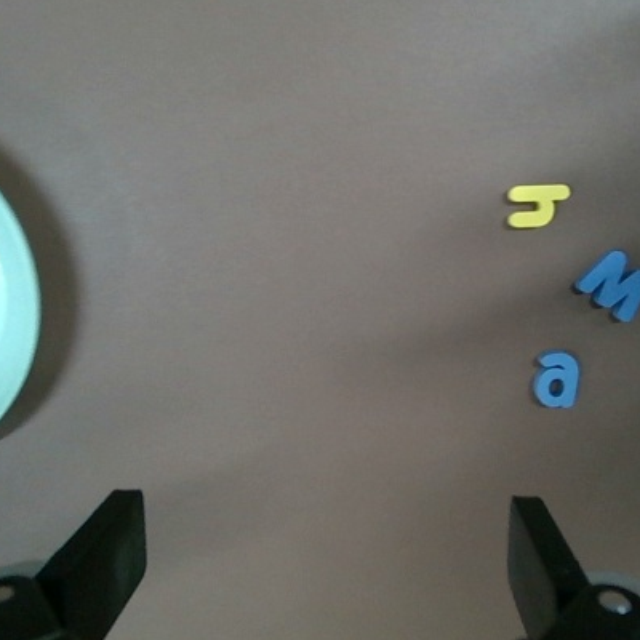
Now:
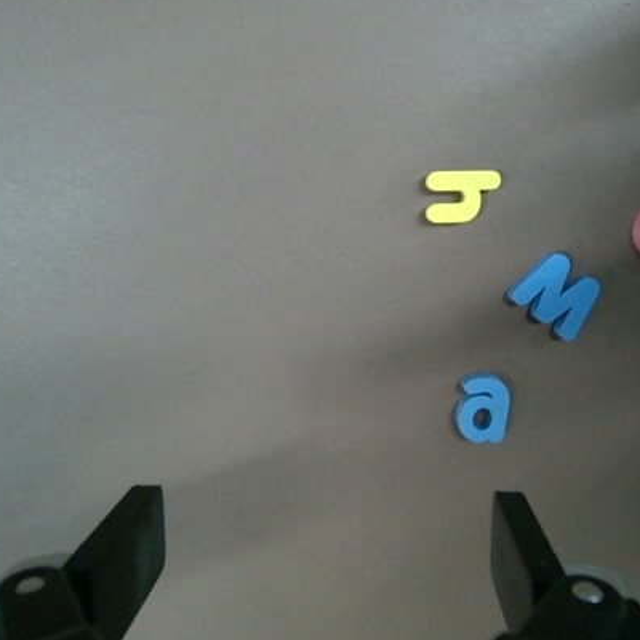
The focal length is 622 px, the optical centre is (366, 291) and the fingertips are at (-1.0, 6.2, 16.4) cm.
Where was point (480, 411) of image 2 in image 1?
[554, 381]
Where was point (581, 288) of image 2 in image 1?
[635, 279]
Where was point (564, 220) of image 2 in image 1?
[620, 222]
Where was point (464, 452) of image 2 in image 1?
[541, 415]
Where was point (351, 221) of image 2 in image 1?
[447, 227]
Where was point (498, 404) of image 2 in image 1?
[569, 374]
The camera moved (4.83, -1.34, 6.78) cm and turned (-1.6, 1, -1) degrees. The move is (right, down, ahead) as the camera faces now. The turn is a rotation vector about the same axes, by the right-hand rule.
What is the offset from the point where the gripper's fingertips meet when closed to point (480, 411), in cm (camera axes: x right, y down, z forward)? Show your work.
Match in image 1: (554, 381)
Lens distortion: small
Corrected for the turn = (554, 381) rotated by (1.6, -1, 1) degrees = (540, 366)
Shift in x = 540 - 480 = 60 px
Pixels from centre = 540 - 366 = 174 px
Depth = (focal length * move right - pixels from centre * move ahead) / shift = (622 * 4.83 - 174 * 6.78) / 60 = (3004.26 - 1179.72) / 60 = 1824.54 / 60 = 30.4 cm
Right of the camera = (x - centre x) * depth / focal length = (480 - 366) * 30.4 / 622 = 5.6 cm
Down from the camera = (y - centre y) * depth / focal length = (411 - 291) * 30.4 / 622 = 5.9 cm
From the fingertips = (right, down, depth) - fingertips = (5.6, 5.9, 30.4) - (-1.0, 6.2, 16.4) = (6.6, -0.3, 14.0) cm
Would closing now pinch that exact spot? no
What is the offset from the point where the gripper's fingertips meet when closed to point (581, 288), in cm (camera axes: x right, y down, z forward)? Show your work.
Match in image 1: (635, 279)
Lens distortion: small
Corrected for the turn = (635, 279) rotated by (1.6, -1, 1) degrees = (623, 266)
Shift in x = 623 - 581 = 42 px
Pixels from centre = 623 - 366 = 257 px
Depth = (focal length * move right - pixels from centre * move ahead) / shift = (622 * 4.83 - 257 * 6.78) / 42 = (3004.26 - 1742.46) / 42 = 1261.8 / 42 = 30.0 cm
Right of the camera = (x - centre x) * depth / focal length = (581 - 366) * 30.0 / 622 = 10.4 cm
Down from the camera = (y - centre y) * depth / focal length = (288 - 291) * 30.0 / 622 = -0.1 cm
From the fingertips = (right, down, depth) - fingertips = (10.4, -0.1, 30.0) - (-1.0, 6.2, 16.4) = (11.4, -6.3, 13.6) cm
Would closing now pinch that exact spot? no
